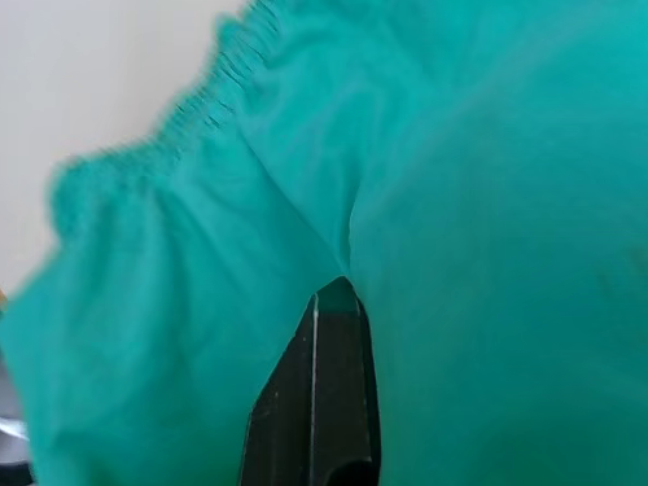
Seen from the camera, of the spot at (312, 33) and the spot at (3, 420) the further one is the spot at (3, 420).
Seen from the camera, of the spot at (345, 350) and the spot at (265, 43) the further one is the spot at (265, 43).
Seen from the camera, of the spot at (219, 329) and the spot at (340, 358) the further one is the spot at (219, 329).
